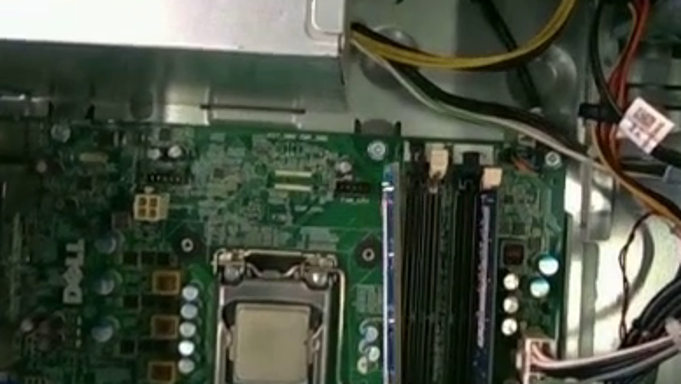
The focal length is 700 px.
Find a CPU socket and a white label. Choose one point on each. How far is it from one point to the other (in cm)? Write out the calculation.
CPU socket: pixel (273, 295), depth ≈ 28.0 cm
White label: pixel (643, 125), depth ≈ 21.1 cm
Gap across the image ≈ 13.7 cm
Depth gap = 28.0 − 21.1 = 6.9 cm
Straight-line distance = √(gap across the image² + depth gap²) = √(13.7² + 6.9²) = 15.3 cm
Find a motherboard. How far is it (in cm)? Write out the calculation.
Pixel: (203, 312)
Opposite edges: (13, 325), (514, 343)
Span in pixels = √((514 − 13)² + (343 − 325)²) = 501 px
Real span ≈ 20.4 cm
Depth = focal length × real span ÷ span in pixels = 700 × 20.4 ÷ 501 = 28.5 cm
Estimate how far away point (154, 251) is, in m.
0.285
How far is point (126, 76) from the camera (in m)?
0.209
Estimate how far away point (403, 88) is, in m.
0.296
